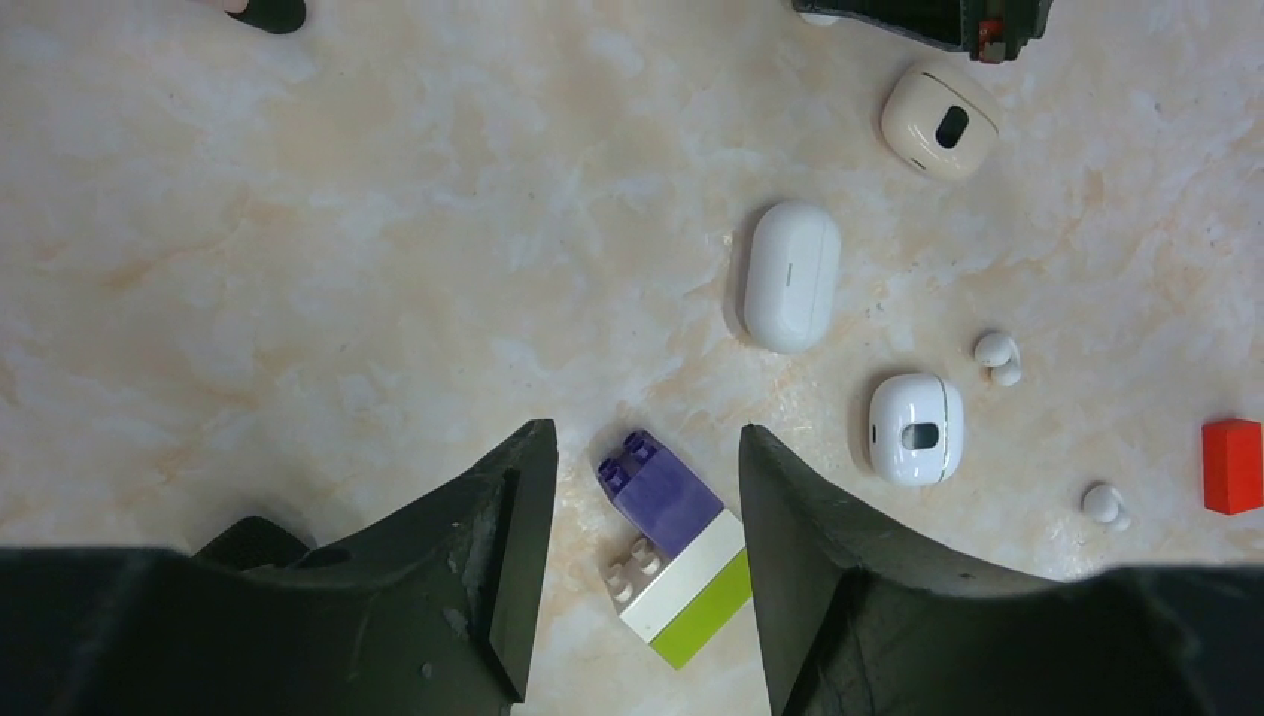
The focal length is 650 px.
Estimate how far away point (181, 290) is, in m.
0.245
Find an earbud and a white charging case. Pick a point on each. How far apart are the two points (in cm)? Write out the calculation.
Earbud: at (997, 349), depth ≈ 31.7 cm
White charging case: at (914, 410), depth ≈ 29.7 cm
Gap in the image plane ≈ 5.8 cm
Depth gap = 31.7 - 29.7 = 2.0 cm
Distance = sqrt(gap in the image plane^2 + depth gap^2) = sqrt(5.8^2 + 2.0^2) = 6.1 cm
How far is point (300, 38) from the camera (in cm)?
24.6
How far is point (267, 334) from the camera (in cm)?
25.4
